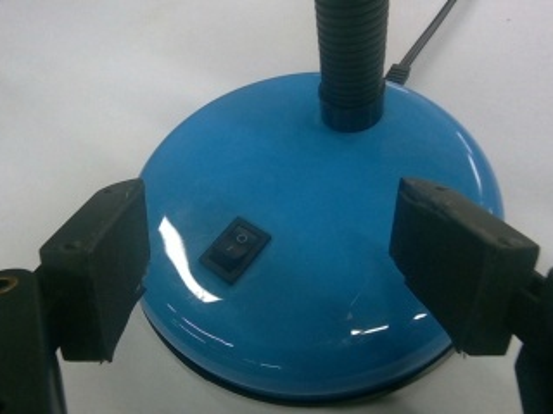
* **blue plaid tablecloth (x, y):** no blue plaid tablecloth in this image
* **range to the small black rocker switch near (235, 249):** 12.5 centimetres
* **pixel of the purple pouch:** not found
